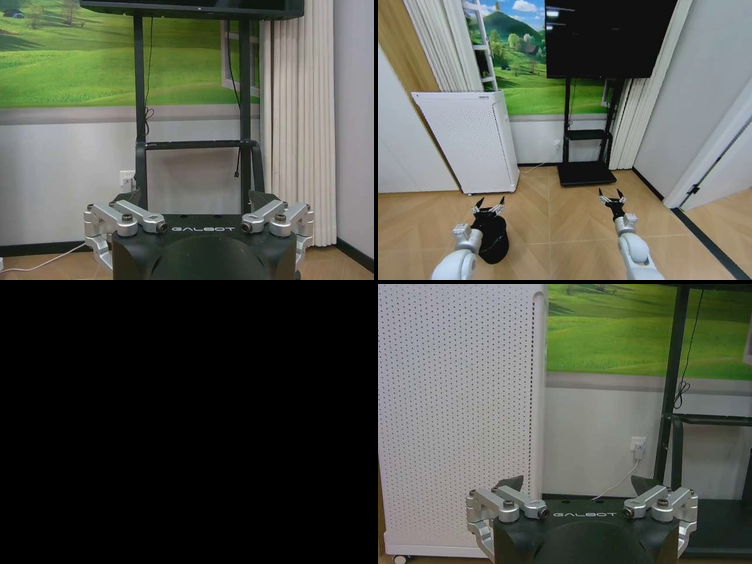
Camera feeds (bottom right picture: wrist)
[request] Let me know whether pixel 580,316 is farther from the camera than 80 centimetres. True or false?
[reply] True.
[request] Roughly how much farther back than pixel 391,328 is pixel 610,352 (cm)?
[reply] 51.7 centimetres, approximately.
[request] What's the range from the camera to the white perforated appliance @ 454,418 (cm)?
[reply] It's 76.2 centimetres away.
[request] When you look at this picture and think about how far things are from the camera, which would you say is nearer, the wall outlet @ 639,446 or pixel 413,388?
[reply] Pixel 413,388 is the nearer one.
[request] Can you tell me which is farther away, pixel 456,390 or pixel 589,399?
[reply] Pixel 589,399 is the farther one.
